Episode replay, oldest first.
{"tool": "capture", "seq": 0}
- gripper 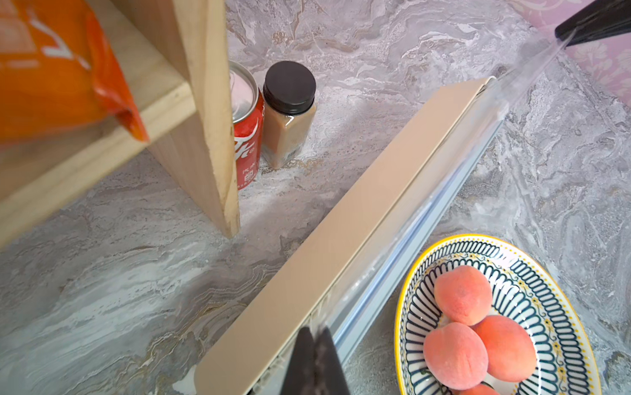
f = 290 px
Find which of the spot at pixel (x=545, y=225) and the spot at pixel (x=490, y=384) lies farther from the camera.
spot at pixel (x=545, y=225)
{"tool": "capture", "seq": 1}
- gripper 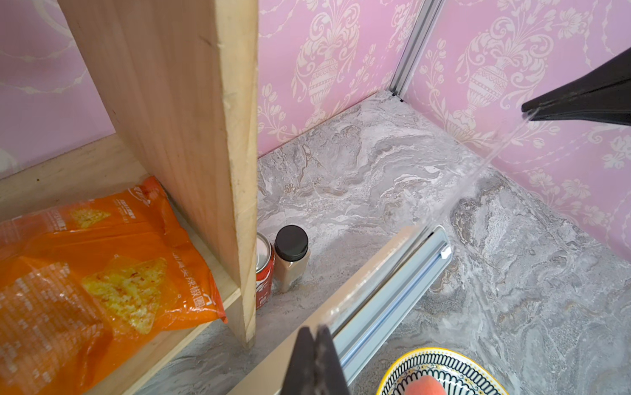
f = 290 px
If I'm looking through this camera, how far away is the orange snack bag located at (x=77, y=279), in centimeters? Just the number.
14.7
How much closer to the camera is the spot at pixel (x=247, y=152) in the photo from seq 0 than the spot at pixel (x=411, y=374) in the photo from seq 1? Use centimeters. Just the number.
16.2
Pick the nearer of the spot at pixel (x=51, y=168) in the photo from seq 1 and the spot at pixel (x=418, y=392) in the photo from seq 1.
spot at pixel (x=51, y=168) in the photo from seq 1
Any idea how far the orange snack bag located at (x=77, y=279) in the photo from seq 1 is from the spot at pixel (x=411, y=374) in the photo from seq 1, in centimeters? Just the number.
39.2
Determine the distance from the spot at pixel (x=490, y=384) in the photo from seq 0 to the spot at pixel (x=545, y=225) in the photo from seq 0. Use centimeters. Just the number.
20.5
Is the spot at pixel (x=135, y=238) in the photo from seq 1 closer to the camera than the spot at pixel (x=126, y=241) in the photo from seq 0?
Yes
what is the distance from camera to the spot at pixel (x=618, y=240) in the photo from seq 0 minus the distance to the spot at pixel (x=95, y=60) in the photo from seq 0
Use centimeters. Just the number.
33.2
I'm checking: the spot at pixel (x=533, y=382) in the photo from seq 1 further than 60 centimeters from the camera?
No
